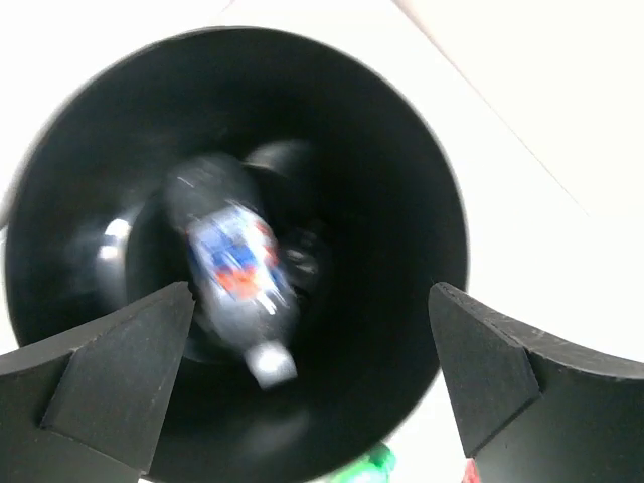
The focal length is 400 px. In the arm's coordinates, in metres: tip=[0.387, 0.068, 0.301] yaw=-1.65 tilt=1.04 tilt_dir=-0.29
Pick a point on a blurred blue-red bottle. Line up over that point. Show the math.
Blurred blue-red bottle: pixel (236, 272)
Going straight down, the gripper lands at: (250, 291)
Offset right in the picture ≈ -0.010 m
Offset up in the picture ≈ 0.014 m
Picture right, in the arm's axes = (cos(yaw), sin(yaw)) = (cos(-1.65), sin(-1.65)) = (-0.079, -0.997)
Picture up, in the arm's axes = (-sin(yaw), cos(yaw)) = (0.997, -0.079)
Move = offset right × picture right + offset up × picture up = -0.010 × (-0.079, -0.997) + 0.014 × (0.997, -0.079) = (0.015, 0.009) m
Goal = tip + move = (0.387, 0.068) + (0.015, 0.009) = (0.402, 0.077) m
Length of the move = √(0.015² + 0.009²) = 0.017 m
Lined up before the move (within 0.02 m)? 0.017 < 0.02, so yes
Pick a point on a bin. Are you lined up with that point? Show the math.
Bin: pixel (403, 191)
Going straight down, the gripper lands at: (250, 291)
Offset right in the picture ≈ 0.085 m
Offset up in the picture ≈ 0.063 m
Picture right, in the arm's axes = (cos(yaw), sin(yaw)) = (cos(-1.65), sin(-1.65)) = (-0.079, -0.997)
Picture up, in the arm's axes = (-sin(yaw), cos(yaw)) = (0.997, -0.079)
Move = offset right × picture right + offset up × picture up = 0.085 × (-0.079, -0.997) + 0.063 × (0.997, -0.079) = (0.056, -0.090) m
Goal = tip + move = (0.387, 0.068) + (0.056, -0.090) = (0.443, -0.022) m
Length of the move = √(0.056² + (-0.090)²) = 0.106 m
Lined up (within 0.02 m)? 0.106 ≥ 0.02, so no
